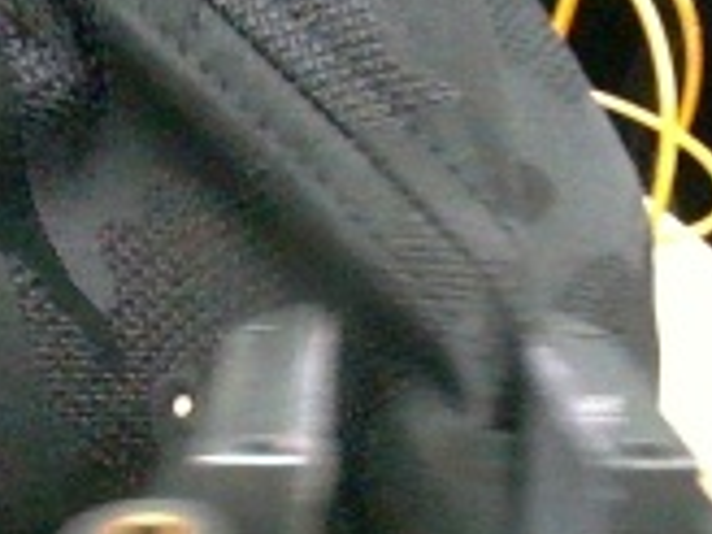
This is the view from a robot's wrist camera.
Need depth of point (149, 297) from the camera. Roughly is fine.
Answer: 11 centimetres
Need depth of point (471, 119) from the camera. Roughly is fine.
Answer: 12 centimetres
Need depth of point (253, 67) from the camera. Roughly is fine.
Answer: 11 centimetres
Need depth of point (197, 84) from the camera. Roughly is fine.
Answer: 10 centimetres
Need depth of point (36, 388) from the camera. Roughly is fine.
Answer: 11 centimetres
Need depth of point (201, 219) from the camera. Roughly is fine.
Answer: 11 centimetres
